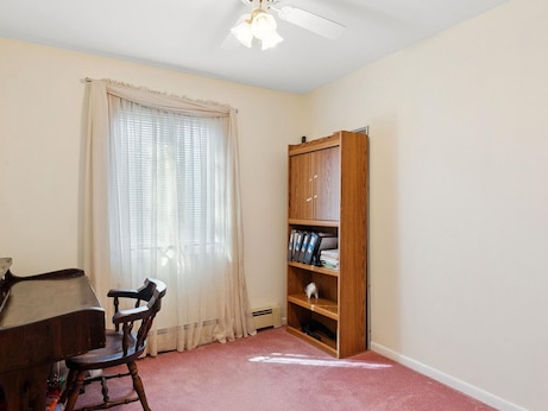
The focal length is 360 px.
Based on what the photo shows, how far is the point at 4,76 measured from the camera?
2.45 metres

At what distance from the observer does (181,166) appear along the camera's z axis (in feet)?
10.1

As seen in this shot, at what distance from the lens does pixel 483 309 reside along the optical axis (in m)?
2.24

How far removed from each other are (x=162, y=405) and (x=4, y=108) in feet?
7.38

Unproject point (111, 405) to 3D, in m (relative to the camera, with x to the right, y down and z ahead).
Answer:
(-0.91, 1.11, 2.04)

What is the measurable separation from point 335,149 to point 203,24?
138 centimetres

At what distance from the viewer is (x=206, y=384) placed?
247 cm

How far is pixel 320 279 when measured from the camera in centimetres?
350

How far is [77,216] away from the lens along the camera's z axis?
2.71m

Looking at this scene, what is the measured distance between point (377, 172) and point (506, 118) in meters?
1.03

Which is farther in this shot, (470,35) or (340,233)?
(340,233)

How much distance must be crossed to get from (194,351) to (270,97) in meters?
2.47

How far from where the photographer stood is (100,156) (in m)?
2.67

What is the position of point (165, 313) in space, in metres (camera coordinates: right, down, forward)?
(-0.91, 0.90, 3.05)

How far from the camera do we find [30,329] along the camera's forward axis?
1419mm

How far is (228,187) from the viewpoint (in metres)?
3.28

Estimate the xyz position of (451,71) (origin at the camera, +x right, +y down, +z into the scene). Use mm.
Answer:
(1192, -902, 2371)

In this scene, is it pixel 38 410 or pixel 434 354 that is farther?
pixel 434 354

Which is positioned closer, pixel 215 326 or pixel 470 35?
pixel 470 35

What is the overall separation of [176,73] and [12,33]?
3.85 ft

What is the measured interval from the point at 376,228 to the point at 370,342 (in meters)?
0.94

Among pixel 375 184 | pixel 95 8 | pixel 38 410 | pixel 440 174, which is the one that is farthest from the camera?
pixel 375 184

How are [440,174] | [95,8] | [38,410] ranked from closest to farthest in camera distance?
1. [38,410]
2. [95,8]
3. [440,174]
